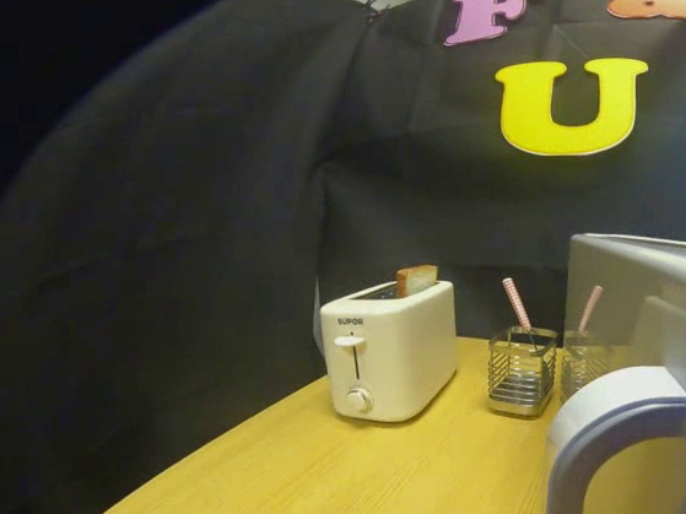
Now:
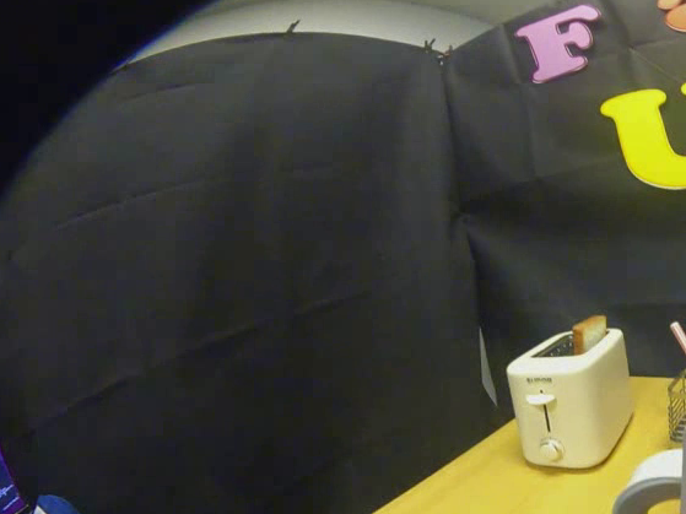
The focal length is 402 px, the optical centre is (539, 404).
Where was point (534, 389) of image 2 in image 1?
[344, 330]
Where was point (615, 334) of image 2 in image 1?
[444, 285]
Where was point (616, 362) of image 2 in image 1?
[441, 315]
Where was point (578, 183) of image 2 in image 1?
[446, 141]
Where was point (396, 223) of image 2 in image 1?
[258, 165]
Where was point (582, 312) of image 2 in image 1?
[417, 264]
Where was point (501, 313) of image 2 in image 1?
[340, 263]
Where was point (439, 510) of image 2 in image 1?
[241, 463]
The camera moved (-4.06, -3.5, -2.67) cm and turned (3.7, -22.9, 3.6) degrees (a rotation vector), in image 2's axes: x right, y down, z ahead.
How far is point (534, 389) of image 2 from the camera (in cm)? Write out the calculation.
Match in image 1: (344, 330)
Lens distortion: too large to triangulate
Depth by eye ≈ 50.0 cm
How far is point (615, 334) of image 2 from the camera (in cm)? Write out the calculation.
Match in image 1: (444, 285)
Lens distortion: too large to triangulate
Depth by eye ≈ 60.7 cm
